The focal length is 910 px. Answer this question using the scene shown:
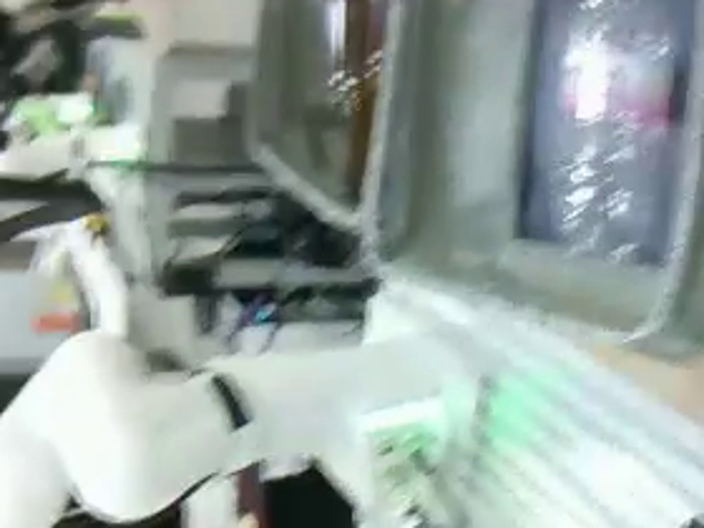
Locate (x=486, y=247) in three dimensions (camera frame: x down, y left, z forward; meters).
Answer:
(-0.011, -0.083, 0.563)

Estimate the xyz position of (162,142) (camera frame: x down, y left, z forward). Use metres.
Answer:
(-0.336, 0.517, 2.445)

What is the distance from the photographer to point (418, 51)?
1.954 ft

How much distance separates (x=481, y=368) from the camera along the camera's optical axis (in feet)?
2.948

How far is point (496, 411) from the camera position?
0.873 metres

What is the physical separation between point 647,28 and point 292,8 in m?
0.445

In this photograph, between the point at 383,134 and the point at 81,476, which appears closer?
the point at 383,134

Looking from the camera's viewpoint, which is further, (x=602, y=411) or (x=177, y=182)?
(x=177, y=182)

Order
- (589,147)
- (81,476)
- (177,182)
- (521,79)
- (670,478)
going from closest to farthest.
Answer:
(589,147), (521,79), (670,478), (81,476), (177,182)

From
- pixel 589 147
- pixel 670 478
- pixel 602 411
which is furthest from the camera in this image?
pixel 602 411

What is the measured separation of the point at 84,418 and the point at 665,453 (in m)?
0.514

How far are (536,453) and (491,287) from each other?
0.379 metres

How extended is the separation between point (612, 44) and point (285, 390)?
0.544m

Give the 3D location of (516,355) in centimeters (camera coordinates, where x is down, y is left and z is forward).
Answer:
(8.5, -15.5, 84.5)

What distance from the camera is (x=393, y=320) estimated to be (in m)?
1.059

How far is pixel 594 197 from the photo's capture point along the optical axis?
506 millimetres

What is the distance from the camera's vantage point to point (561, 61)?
54.0cm

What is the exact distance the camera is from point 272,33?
85.1 centimetres

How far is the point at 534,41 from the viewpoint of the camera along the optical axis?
56.5cm

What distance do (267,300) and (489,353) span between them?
1.689m

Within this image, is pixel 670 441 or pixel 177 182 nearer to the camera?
pixel 670 441

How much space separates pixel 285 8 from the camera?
0.843 metres

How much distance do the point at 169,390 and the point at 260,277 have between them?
1.667m
